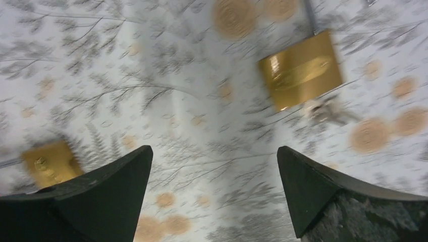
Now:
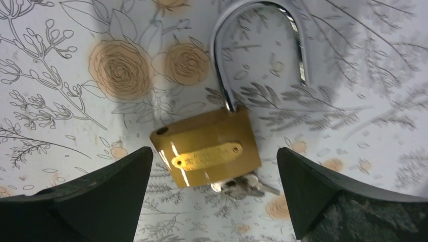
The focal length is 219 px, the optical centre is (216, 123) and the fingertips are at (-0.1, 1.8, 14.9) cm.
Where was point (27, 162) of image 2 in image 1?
[151, 110]
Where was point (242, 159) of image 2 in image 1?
[326, 77]
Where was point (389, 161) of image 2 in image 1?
out of view
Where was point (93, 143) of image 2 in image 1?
[204, 85]
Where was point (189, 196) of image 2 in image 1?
[279, 132]
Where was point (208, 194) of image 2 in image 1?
[295, 129]
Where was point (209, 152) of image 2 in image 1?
[303, 68]
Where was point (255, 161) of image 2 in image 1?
[336, 81]
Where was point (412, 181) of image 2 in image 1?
out of view
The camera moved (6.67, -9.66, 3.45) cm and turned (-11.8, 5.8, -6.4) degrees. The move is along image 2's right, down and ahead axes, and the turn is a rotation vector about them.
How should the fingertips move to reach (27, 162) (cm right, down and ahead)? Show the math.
Same point in image 1: (151, 110)
Lens distortion: small
Corrected for the turn = (151, 110) rotated by (11.8, -5.8, 6.4) degrees = (128, 53)
Disparity in y = 53 - 162 = -109 px
Pixels from centre = 53 - 123 = -70 px
Depth = (focal length * move down - pixels from centre * move ahead) / disparity = (219 * (-9.66) - (-70) * 3.45) / (-109) = (-2115.54 - (-241.5)) / (-109) = -1874.04 / (-109) = 17.2 cm
Right of the camera ~ -15.0 cm
Down from the camera ~ 3.1 cm
Offset = (right, down, depth) - fingertips = (-15.0, 3.1, 17.2) - (-0.1, 1.8, 14.9) = (-14.9, 1.3, 2.3) cm
Between the fingers? no
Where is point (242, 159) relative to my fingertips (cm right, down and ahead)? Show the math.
Same point in image 1: (326, 77)
Lens distortion: small
Corrected for the turn = (326, 77) rotated by (11.8, -5.8, 6.4) degrees = (312, 42)
Disparity in y = 42 - 159 = -117 px
Pixels from centre = 42 - 123 = -81 px
Depth = (focal length * move down - pixels from centre * move ahead) / disparity = (219 * (-9.66) - (-81) * 3.45) / (-117) = (-2115.54 - (-279.45)) / (-117) = -1836.09 / (-117) = 15.7 cm
Right of the camera = (x - centre x) * depth / focal length = (242 - 216) * 15.7 / 219 = 1.9 cm
Down from the camera = (y - centre y) * depth / focal length = (159 - 123) * 15.7 / 219 = 2.6 cm
Offset = (right, down, depth) - fingertips = (1.9, 2.6, 15.7) - (-0.1, 1.8, 14.9) = (2.0, 0.8, 0.8) cm
Between the fingers? maybe
